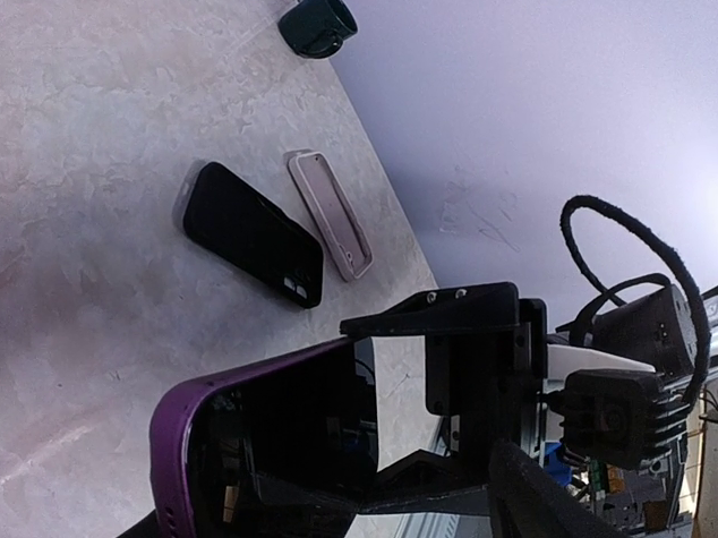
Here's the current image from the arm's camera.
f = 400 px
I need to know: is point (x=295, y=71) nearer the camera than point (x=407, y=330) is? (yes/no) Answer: no
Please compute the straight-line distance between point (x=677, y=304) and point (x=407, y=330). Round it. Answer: 17 cm
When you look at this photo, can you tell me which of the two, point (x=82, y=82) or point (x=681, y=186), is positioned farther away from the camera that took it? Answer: point (x=681, y=186)
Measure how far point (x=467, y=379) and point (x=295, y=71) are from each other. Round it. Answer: 47 cm
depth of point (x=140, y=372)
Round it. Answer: 21 cm
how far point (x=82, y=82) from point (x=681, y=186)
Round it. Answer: 83 cm
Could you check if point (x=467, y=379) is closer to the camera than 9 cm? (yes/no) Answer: no
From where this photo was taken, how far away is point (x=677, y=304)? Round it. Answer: 19 cm
